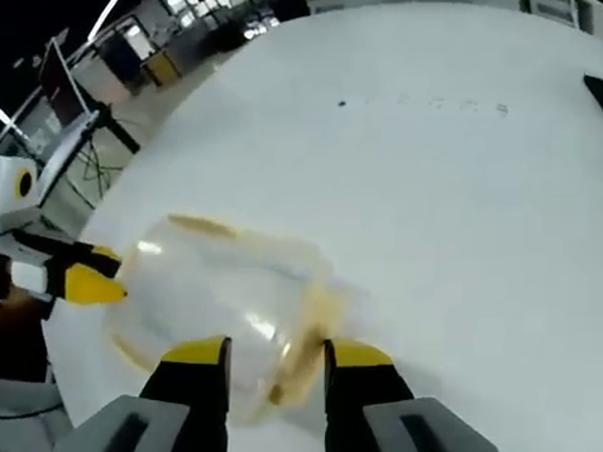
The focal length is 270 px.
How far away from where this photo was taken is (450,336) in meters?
0.149

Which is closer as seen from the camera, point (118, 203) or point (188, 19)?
point (118, 203)

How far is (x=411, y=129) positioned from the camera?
10.29 inches

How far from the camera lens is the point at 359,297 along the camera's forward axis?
0.620ft

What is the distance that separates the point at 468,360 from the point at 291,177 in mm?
238

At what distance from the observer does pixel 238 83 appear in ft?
1.725

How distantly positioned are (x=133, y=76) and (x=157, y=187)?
5494 millimetres

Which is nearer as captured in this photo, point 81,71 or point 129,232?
point 129,232

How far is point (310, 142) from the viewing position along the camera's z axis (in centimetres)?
30.9

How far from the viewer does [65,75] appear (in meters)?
0.354

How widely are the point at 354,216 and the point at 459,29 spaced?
0.502 meters

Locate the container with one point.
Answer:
[218,288]

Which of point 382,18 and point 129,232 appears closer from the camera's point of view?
point 129,232

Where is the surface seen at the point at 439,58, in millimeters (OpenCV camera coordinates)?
(227, -260, 322)

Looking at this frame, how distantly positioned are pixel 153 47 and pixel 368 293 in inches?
230.16

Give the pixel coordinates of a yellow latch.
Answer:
[300,351]

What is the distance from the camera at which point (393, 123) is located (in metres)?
0.276

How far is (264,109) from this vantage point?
1.308 feet

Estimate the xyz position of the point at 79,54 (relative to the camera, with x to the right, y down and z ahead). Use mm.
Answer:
(-4639, -3741, 3321)
